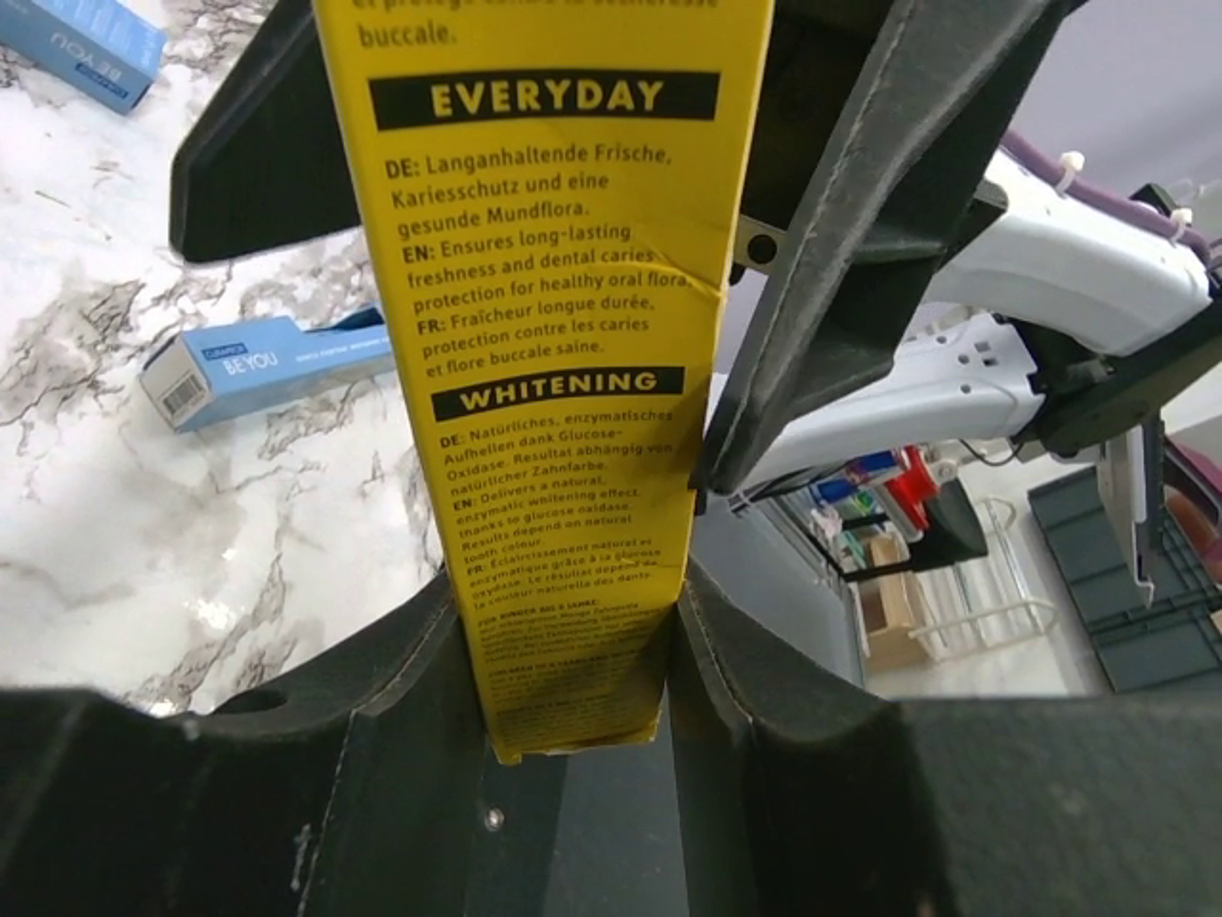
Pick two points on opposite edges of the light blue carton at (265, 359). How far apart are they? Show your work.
Actual size ≈ 4.3 cm
Endpoints: (253, 319), (278, 403)
Size in pixels = sqrt((278 - 253)^2 + (403 - 319)^2) = 88 px
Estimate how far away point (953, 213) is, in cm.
13.3
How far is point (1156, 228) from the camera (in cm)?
35.1
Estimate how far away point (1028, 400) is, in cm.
41.4
